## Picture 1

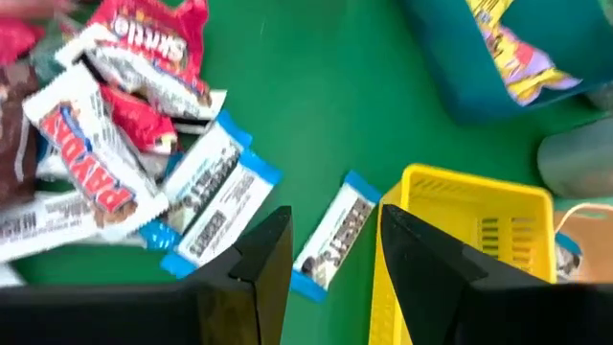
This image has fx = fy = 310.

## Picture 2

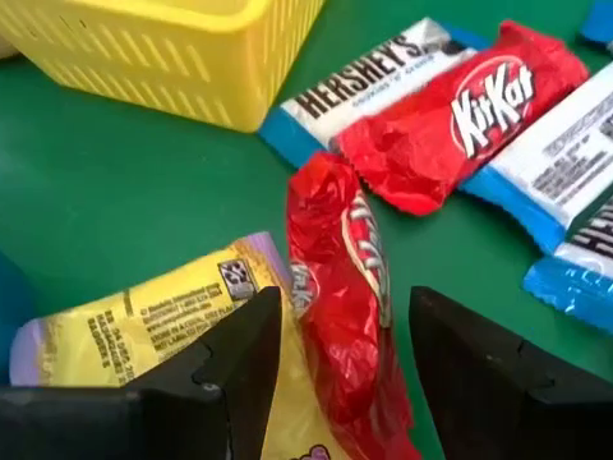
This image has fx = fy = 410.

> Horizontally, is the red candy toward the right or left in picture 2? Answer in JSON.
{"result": "right"}
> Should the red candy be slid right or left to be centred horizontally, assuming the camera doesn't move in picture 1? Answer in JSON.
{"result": "right"}
